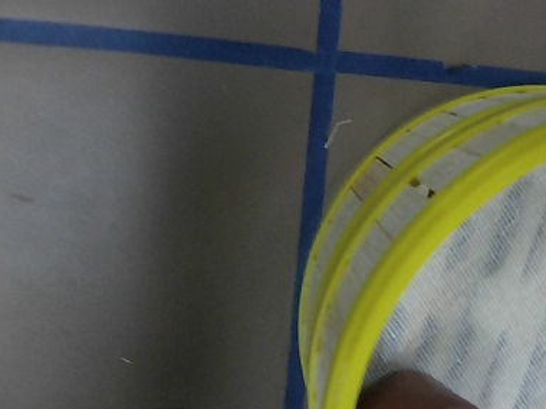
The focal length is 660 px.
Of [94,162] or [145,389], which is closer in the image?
[94,162]

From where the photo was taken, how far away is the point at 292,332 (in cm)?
33.5

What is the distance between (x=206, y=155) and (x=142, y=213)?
0.041m

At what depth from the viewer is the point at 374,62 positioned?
1.021ft

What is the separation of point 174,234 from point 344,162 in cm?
8.9

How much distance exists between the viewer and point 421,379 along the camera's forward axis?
235 mm

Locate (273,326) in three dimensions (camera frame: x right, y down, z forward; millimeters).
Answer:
(1, 61, 337)

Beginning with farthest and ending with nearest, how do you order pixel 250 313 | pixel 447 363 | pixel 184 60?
pixel 250 313
pixel 184 60
pixel 447 363

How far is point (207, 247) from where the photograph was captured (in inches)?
12.96

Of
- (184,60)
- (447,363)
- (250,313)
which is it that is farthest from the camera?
(250,313)

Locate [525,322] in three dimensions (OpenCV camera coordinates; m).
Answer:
(0.091, 0.043, 0.235)

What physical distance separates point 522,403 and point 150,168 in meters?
0.193

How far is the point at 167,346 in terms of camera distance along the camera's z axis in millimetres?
339

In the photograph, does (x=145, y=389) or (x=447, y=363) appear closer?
(x=447, y=363)

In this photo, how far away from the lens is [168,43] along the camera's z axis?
309mm

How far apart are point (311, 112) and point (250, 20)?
0.167ft

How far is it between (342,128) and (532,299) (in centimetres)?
12.5

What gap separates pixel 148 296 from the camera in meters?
0.335

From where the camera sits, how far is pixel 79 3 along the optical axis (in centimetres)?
30.7

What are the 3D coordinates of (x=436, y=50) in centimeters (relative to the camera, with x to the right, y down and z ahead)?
(7.8, -7.4, 31.1)

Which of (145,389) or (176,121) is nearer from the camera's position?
(176,121)

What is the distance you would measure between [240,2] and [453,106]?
0.364 ft

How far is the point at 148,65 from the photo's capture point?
12.23 inches
